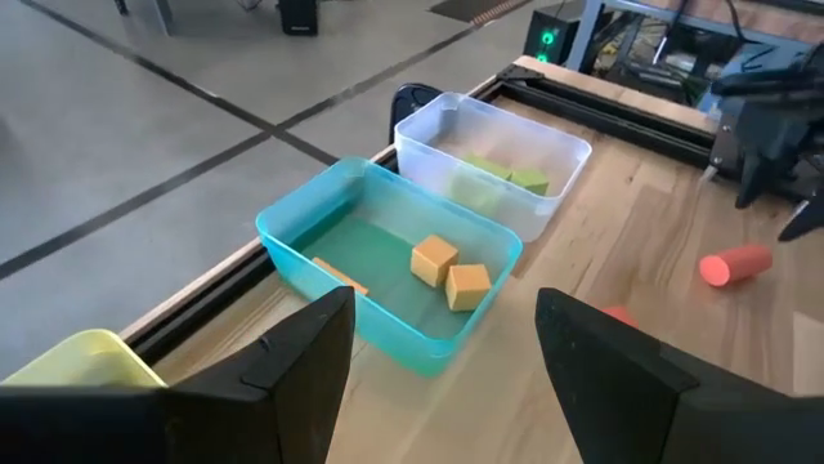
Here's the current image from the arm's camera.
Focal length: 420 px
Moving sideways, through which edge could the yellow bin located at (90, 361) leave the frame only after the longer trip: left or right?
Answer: right
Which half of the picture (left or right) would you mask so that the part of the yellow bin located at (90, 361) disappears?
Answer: left
